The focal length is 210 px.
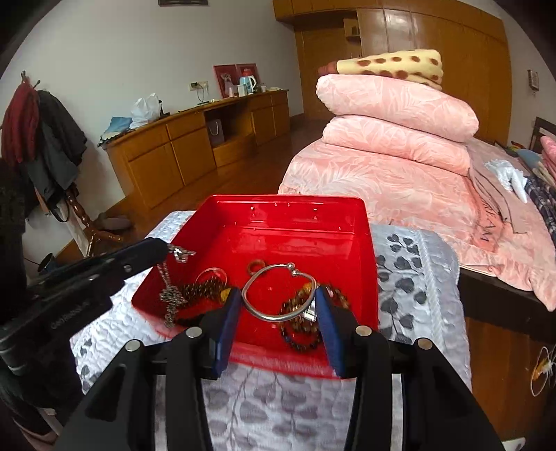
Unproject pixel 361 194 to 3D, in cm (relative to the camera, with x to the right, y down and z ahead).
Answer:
(26.2, -13.4, 62.9)

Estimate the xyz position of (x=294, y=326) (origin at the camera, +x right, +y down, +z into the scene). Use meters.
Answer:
(0.019, 0.100, 0.223)

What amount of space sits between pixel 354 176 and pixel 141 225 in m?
1.46

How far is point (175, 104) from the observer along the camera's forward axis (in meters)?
1.66

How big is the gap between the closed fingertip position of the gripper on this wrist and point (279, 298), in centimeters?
13.5

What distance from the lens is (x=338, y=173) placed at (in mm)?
665

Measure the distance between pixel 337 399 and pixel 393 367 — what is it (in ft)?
0.47

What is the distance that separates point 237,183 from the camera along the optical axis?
5.386ft

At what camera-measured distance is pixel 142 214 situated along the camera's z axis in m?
1.50

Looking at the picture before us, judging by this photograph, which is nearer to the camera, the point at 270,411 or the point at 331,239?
the point at 270,411

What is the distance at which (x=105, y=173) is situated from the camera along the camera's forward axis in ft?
4.34

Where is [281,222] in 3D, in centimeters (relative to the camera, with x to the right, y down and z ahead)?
(0.7, -2.3, 35.1)

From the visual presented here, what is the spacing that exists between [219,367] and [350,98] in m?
0.86

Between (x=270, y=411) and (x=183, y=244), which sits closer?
(x=270, y=411)

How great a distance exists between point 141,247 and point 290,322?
17.2 centimetres

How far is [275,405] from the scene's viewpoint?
16.0cm

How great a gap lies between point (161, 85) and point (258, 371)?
7.547 feet

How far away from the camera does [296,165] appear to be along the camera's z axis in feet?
2.44

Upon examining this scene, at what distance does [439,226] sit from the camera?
1.711 feet

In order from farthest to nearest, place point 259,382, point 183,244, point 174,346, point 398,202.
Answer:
point 398,202
point 183,244
point 259,382
point 174,346

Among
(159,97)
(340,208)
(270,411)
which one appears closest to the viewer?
(270,411)

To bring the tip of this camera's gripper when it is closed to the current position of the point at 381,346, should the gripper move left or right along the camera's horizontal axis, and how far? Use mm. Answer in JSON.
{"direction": "right", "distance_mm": 38}

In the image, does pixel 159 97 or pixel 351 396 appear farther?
pixel 159 97

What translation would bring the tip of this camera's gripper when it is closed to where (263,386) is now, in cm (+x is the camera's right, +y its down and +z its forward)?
(-1.5, 11.5, 4.8)

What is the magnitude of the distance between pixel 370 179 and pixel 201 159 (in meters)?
1.51

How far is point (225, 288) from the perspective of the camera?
27.1 centimetres

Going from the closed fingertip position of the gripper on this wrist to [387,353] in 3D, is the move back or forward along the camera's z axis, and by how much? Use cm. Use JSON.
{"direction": "back", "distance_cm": 6.7}
